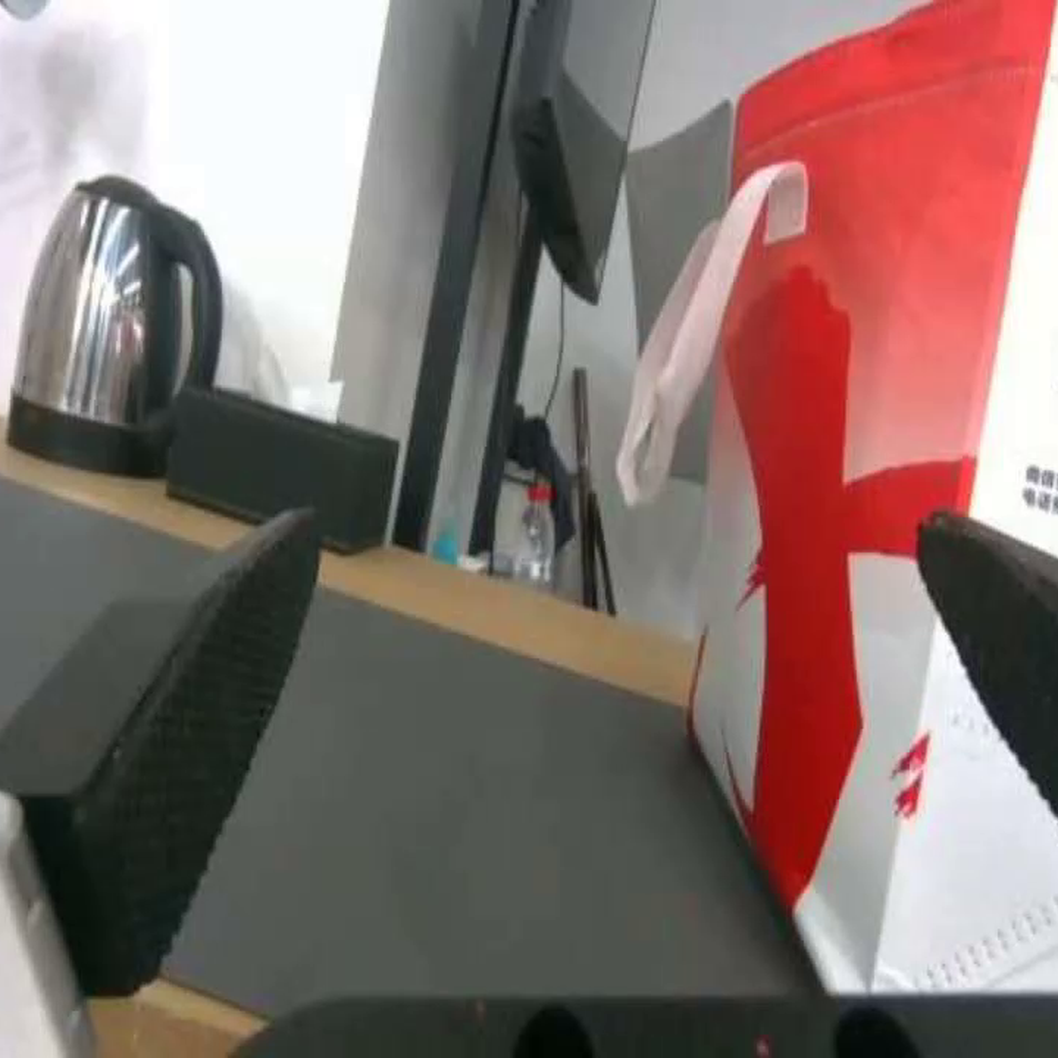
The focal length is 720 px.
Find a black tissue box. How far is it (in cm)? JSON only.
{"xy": [250, 460], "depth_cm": 76.5}
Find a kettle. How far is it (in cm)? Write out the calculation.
Position in the image: (103, 362)
Opposite edges: (25, 307), (219, 346)
Size in pixels = sqrt((219 - 25)^2 + (346 - 307)^2) = 198 px
Real size ≈ 20.4 cm
Distance = focal length * real size / size in pixels = 720 * 20.4 / 198 = 74.2 cm
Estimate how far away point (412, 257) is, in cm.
103.6
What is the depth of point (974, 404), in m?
0.28
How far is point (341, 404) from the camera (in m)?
0.92
